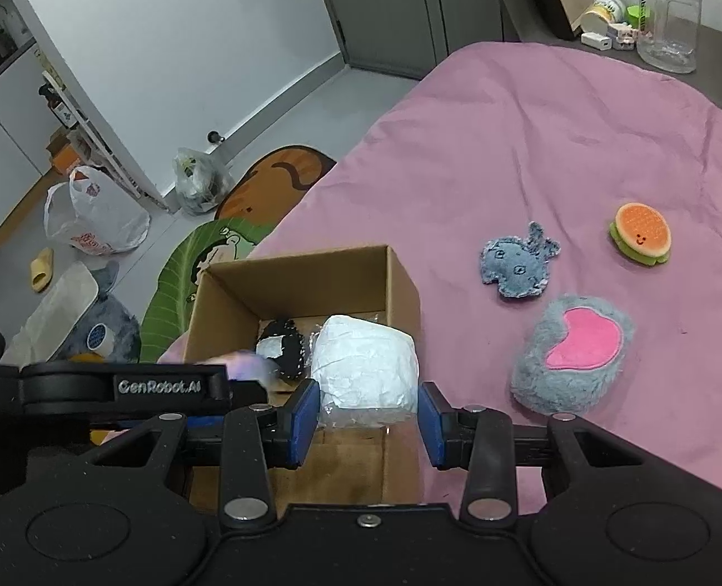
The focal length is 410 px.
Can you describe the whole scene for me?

A black gripper with blue fingertips is holding a white, plastic-wrapped item over an open cardboard box. To the right, a few small plush items, including a smiling burger, lie on a pink cloth. On the left, plastic bags and a yellow slipper sit on a grey floor, near a leaf-shaped green mat.

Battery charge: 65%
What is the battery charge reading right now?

65%

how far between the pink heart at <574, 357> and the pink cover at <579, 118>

That's roughly 336 mm.

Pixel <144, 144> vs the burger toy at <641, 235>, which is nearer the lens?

That would be the burger toy at <641, 235>.

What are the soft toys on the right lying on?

A pink cloth cover

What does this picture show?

A gripper holds a white wrapped item at an open cardboard box, beside plush toys on a pink cloth.

